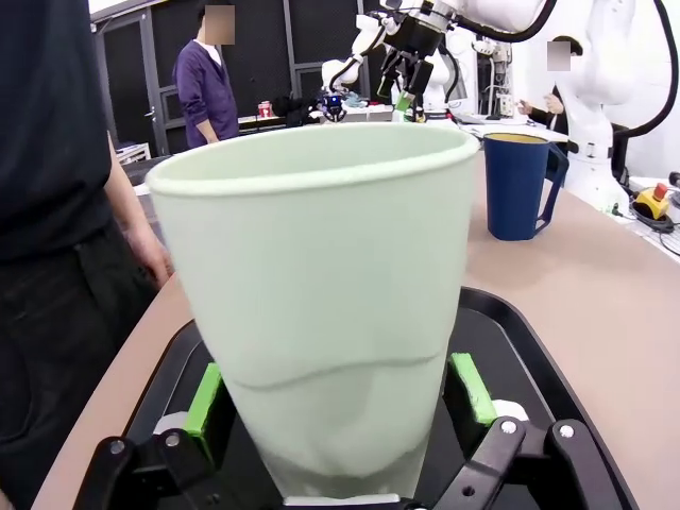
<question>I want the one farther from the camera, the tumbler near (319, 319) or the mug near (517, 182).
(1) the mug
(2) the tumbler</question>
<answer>(1)</answer>
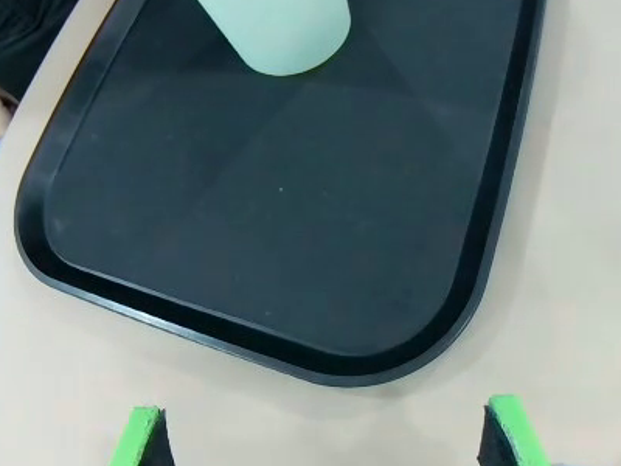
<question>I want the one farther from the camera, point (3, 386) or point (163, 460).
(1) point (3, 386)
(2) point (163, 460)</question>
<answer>(1)</answer>
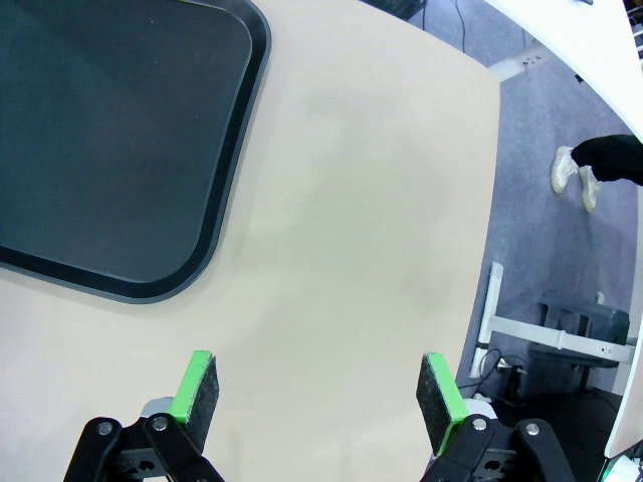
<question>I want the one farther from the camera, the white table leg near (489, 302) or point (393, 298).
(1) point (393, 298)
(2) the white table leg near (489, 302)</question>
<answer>(2)</answer>
